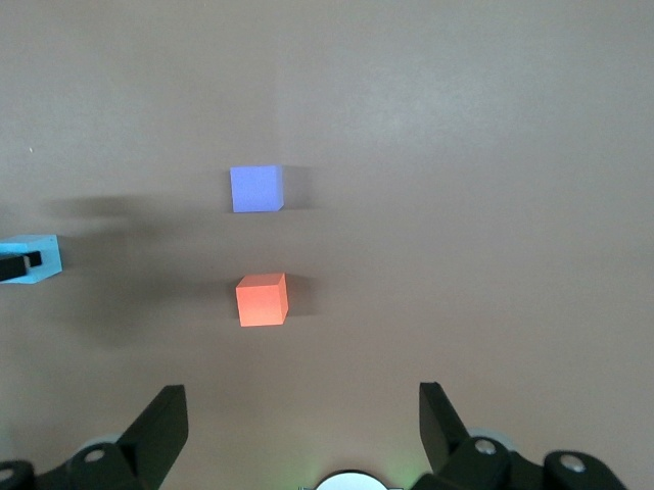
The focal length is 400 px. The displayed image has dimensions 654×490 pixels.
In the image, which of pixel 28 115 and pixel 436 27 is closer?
pixel 436 27

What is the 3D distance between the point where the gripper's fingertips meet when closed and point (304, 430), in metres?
0.581

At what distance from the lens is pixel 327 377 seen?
656mm

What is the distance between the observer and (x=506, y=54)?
0.526 m

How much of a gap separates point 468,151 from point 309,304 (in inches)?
12.96

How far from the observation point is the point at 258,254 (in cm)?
60.8

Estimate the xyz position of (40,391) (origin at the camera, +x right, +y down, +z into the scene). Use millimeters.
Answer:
(-505, 253, 684)

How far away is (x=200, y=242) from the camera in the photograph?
0.607m

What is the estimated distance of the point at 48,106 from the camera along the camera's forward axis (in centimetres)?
56.5

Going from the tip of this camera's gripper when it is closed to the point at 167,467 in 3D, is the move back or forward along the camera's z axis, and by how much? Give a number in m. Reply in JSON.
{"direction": "back", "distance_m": 0.035}

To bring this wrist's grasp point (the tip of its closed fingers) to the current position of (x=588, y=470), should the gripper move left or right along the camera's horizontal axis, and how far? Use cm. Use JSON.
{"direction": "right", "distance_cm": 7.2}

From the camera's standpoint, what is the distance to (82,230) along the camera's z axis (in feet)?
2.000

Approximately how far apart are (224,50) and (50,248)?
1.286ft

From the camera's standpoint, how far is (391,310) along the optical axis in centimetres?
62.3

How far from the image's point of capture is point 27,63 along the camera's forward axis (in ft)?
1.809

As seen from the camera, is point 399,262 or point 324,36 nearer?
point 324,36

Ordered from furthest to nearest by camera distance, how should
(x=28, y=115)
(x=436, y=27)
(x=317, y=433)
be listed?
(x=317, y=433) > (x=28, y=115) > (x=436, y=27)

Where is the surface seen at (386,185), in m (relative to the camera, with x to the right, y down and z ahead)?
(0.083, -0.089, 0.575)

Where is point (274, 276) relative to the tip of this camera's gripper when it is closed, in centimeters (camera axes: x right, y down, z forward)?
(-7.4, -1.5, 44.2)

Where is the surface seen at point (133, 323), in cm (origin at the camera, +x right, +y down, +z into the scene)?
(-32.2, 12.6, 64.5)

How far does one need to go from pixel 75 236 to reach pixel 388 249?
1.600 ft

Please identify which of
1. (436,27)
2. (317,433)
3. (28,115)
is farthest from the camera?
(317,433)

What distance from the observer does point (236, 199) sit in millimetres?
526

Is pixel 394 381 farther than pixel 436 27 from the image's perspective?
Yes

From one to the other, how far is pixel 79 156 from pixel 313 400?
53.1 cm

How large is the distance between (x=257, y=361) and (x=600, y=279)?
1.816 ft

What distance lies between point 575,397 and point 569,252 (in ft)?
0.827
